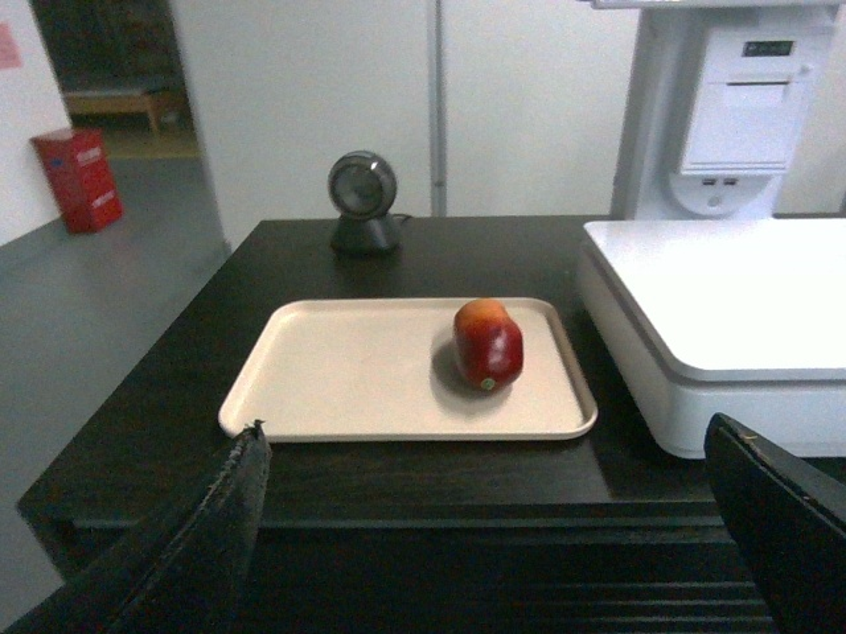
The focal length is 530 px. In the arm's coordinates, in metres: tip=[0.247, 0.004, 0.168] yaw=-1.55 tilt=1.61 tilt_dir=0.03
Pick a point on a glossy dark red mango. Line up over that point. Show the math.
Glossy dark red mango: pixel (488, 348)
Spot straight below the gripper: below the image
Gap right in the image ~ 0.033 m
Gap up in the image ~ 0.294 m
Image right, in the arm's axes = (cos(yaw), sin(yaw)) = (cos(-1.55), sin(-1.55)) = (0.021, -1.000)
Image up, in the arm's axes = (-sin(yaw), cos(yaw)) = (1.000, 0.021)
Move = gap right * image right + gap up * image up = 0.033 * (0.021, -1.000) + 0.294 * (1.000, 0.021) = (0.295, -0.027) m
Target = tip + move = (0.247, 0.004) + (0.295, -0.027) = (0.542, -0.023) m
Length of the move = sqrt(0.295**2 + (-0.027)**2) = 0.296 m
Lined up already (within 0.02 m)? 0.296 >= 0.02, so no
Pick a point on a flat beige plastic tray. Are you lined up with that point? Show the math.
Flat beige plastic tray: pixel (344, 385)
Spot straight below the gripper: below the image
Gap right in the image ~ -0.090 m
Gap up in the image ~ 0.315 m
Image right, in the arm's axes = (cos(yaw), sin(yaw)) = (cos(-1.55), sin(-1.55)) = (0.021, -1.000)
Image up, in the arm's axes = (-sin(yaw), cos(yaw)) = (1.000, 0.021)
Move = gap right * image right + gap up * image up = -0.090 * (0.021, -1.000) + 0.315 * (1.000, 0.021) = (0.313, 0.097) m
Target = tip + move = (0.247, 0.004) + (0.313, 0.097) = (0.560, 0.101) m
Length of the move = sqrt(0.313**2 + 0.097**2) = 0.328 m
Lined up (within 0.02 m)? 0.328 >= 0.02, so no
